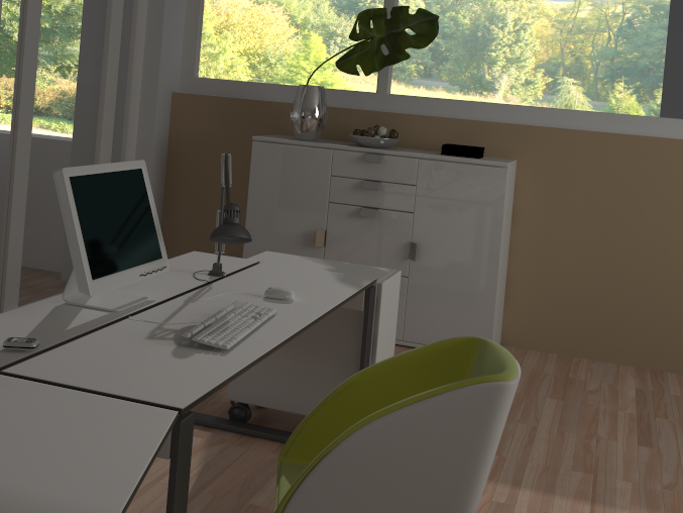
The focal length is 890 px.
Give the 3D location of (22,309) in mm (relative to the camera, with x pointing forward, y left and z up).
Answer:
(2716, 944, -151)

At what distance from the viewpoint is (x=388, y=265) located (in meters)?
5.11

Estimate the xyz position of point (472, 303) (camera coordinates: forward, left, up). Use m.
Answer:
(5.00, -0.72, -0.25)

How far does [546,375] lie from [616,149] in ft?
4.29

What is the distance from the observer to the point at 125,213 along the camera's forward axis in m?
2.87

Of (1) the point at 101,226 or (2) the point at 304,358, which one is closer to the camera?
(1) the point at 101,226

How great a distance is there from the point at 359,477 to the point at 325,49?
3866mm

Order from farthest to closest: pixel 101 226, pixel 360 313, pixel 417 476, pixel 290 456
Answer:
pixel 360 313
pixel 101 226
pixel 290 456
pixel 417 476

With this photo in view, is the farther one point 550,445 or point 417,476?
point 550,445

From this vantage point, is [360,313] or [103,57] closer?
[360,313]

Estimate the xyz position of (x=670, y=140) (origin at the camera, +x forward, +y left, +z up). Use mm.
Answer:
(4886, -1836, 637)

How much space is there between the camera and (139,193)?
297 centimetres

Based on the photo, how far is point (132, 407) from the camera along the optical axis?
80.2 inches

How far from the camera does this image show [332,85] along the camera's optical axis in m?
5.55

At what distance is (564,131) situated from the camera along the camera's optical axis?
16.6ft

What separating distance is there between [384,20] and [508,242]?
149cm

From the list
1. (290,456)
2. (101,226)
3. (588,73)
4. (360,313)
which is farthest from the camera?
(588,73)

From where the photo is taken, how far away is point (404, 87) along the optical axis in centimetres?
541

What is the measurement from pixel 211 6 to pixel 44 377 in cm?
403

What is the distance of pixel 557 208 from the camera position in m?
5.14

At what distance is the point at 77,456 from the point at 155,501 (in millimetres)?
1459

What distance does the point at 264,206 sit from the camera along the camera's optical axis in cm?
529

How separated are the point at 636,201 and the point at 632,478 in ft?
6.07
